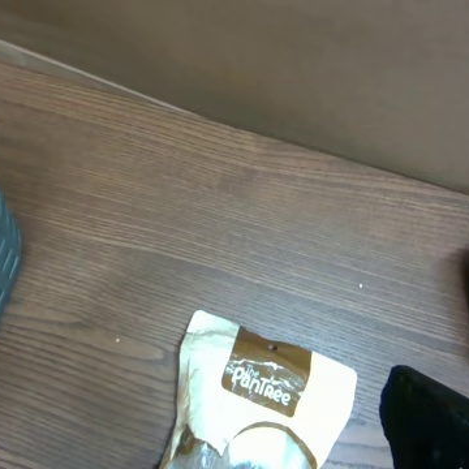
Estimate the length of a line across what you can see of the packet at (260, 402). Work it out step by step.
Physical size ≈ 14.8 cm
Edges: (179, 389), (348, 418)
Size in pixels = √((348 - 179)² + (418 - 389)²) = 171 px
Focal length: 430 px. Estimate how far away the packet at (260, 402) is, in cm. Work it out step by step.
Depth = focal length × physical size / size in pixels = 430 × 14.8 / 171 = 37.2 cm
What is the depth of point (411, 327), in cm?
40.1
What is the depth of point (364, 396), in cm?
37.9
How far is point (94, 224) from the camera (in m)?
0.433
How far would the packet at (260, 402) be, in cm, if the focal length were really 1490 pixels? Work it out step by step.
Depth = focal length × physical size / size in pixels = 1490 × 14.8 / 171 = 129.0 cm
